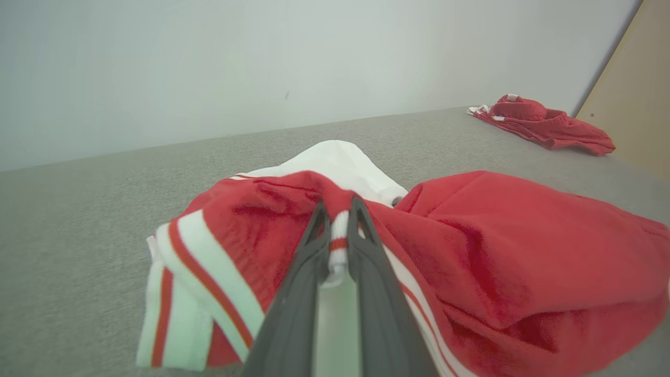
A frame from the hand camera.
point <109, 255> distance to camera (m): 0.161
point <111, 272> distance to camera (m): 0.152
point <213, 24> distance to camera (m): 0.381
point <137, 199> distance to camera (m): 0.203
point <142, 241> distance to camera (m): 0.172
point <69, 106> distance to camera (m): 0.356
